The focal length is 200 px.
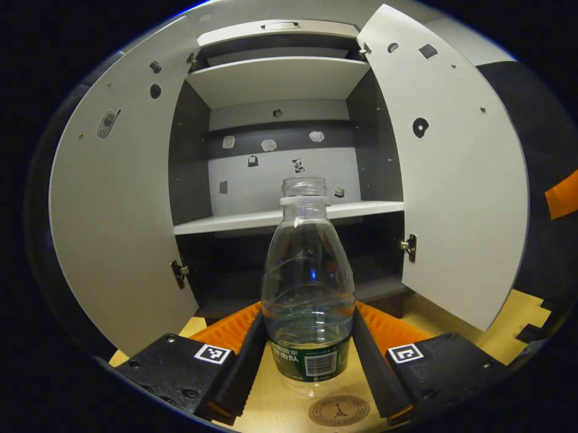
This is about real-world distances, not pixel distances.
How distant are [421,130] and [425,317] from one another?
1.539ft

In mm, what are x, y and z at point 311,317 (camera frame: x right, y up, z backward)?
(12, -67, -98)

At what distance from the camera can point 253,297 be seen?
0.371 m

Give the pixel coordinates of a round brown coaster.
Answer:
(339, 410)

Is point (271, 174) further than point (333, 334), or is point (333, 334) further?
point (271, 174)

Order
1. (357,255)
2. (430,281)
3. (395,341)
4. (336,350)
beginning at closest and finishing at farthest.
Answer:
(395,341), (336,350), (430,281), (357,255)

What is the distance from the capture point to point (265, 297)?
112 millimetres

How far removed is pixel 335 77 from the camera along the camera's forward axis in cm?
41.5

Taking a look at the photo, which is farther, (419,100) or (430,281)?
(430,281)

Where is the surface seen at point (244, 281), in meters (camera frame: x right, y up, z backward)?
(-0.114, -0.183, -0.450)

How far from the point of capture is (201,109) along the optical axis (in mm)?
471

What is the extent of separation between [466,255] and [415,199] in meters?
0.147

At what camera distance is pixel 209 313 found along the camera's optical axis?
30.8 cm

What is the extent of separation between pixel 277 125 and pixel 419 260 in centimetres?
57.8

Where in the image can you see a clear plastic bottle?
(308, 282)

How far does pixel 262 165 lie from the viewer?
22.27 inches

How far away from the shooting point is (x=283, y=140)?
564 millimetres

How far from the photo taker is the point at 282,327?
10.1cm

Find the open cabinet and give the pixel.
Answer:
(274, 214)

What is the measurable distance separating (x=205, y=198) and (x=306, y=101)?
0.499 metres
